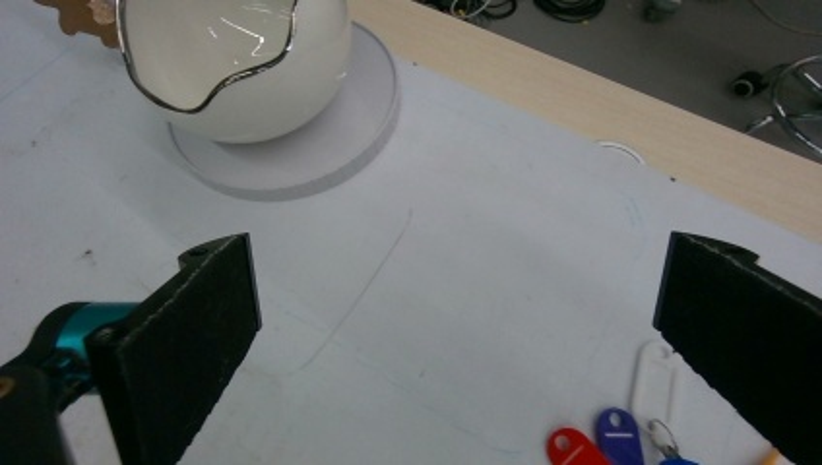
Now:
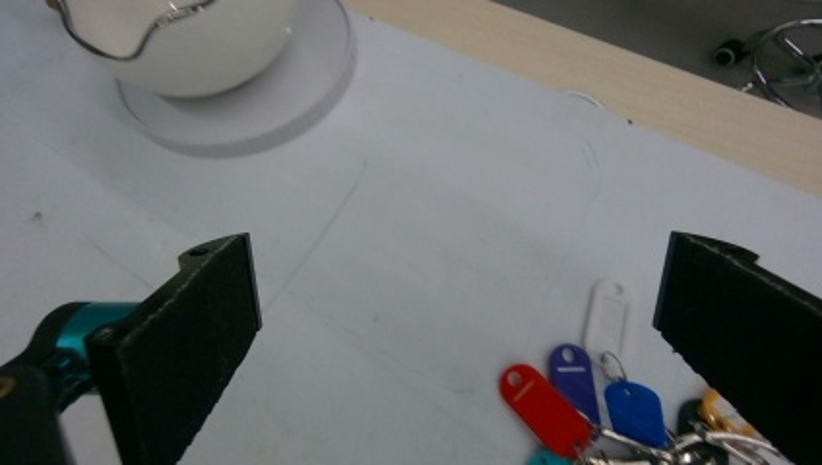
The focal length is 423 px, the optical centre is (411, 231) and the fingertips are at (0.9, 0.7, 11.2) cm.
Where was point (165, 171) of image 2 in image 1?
[214, 213]
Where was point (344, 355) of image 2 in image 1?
[391, 409]
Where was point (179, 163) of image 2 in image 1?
[228, 206]
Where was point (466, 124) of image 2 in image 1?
[509, 176]
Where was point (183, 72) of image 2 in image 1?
[241, 124]
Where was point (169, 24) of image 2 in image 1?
[235, 82]
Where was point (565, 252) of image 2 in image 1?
[610, 313]
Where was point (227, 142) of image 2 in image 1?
[276, 186]
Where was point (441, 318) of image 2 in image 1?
[487, 376]
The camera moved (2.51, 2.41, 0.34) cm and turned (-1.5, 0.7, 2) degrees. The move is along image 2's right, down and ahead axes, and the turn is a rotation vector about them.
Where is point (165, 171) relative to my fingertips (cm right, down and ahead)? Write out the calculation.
Same point in image 1: (214, 213)
Lens distortion: small
Without the rotation = (214, 213) rotated by (1.5, -0.7, -2) degrees = (207, 209)
Parallax in x = 207 - 165 = 42 px
Pixels from centre = 207 - 411 = -204 px
Depth = (focal length · move right - pixels from centre · move ahead) / parallax = (423 · 2.51 - (-204) · 0.34) / 42 = (1061.73 - (-69.36)) / 42 = 1131.09 / 42 = 26.9 cm
Right of the camera = (x - centre x) · depth / focal length = (165 - 411) · 26.9 / 423 = -15.6 cm
Down from the camera = (y - centre y) · depth / focal length = (171 - 231) · 26.9 / 423 = -3.8 cm
Offset = (right, down, depth) - fingertips = (-15.6, -3.8, 26.9) - (0.9, 0.7, 11.2) = (-16.5, -4.5, 15.7) cm
Would closing now pinch that exact spot? no
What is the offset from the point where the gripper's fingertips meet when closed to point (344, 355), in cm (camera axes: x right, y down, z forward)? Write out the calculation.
Same point in image 1: (391, 409)
Lens distortion: small
Without the rotation = (391, 409) rotated by (1.5, -0.7, -2) degrees = (392, 397)
Parallax in x = 392 - 344 = 48 px
Pixels from centre = 392 - 411 = -19 px
Depth = (focal length · move right - pixels from centre · move ahead) / parallax = (423 · 2.51 - (-19) · 0.34) / 48 = (1061.73 - (-6.46)) / 48 = 1068.19 / 48 = 22.3 cm
Right of the camera = (x - centre x) · depth / focal length = (344 - 411) · 22.3 / 423 = -3.5 cm
Down from the camera = (y - centre y) · depth / focal length = (355 - 231) · 22.3 / 423 = 6.5 cm
Offset = (right, down, depth) - fingertips = (-3.5, 6.5, 22.3) - (0.9, 0.7, 11.2) = (-4.4, 5.8, 11.1) cm
Would closing now pinch that exact spot? no
